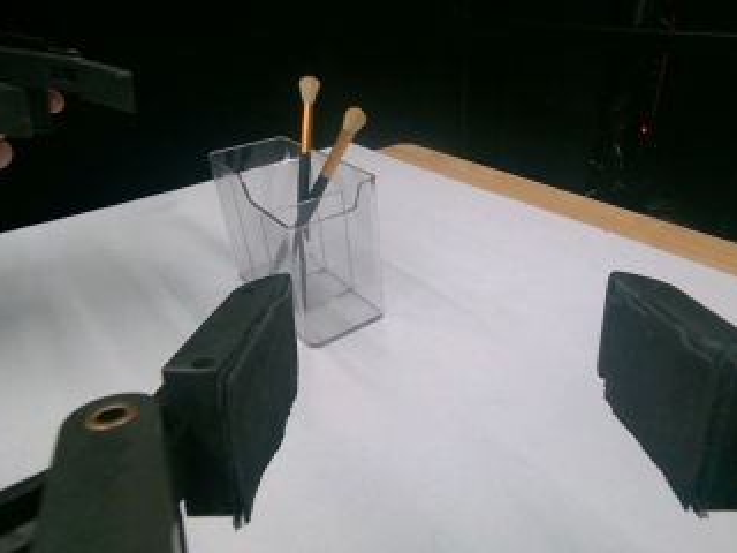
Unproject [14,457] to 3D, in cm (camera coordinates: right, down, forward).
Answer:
(-18.1, 9.3, 27.1)

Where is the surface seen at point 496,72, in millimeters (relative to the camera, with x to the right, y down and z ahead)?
(390, -620, 1490)

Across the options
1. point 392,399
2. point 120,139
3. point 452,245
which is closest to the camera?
point 392,399

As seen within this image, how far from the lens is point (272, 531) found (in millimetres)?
220

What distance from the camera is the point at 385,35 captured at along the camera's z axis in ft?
4.549

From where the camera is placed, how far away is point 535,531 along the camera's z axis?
206mm

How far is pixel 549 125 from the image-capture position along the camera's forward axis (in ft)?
5.041

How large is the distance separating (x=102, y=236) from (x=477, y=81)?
4.269 ft

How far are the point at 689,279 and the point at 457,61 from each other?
1304 millimetres

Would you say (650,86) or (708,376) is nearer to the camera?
(708,376)

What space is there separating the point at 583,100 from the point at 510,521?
1.552 metres

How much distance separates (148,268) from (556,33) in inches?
46.95

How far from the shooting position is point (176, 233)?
492 millimetres

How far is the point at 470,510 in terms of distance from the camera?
0.218m

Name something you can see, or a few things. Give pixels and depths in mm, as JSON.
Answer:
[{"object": "holder", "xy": [316, 243], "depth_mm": 293}]

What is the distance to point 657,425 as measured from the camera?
0.078 m

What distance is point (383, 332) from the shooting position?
0.335 m

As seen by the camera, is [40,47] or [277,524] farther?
[40,47]
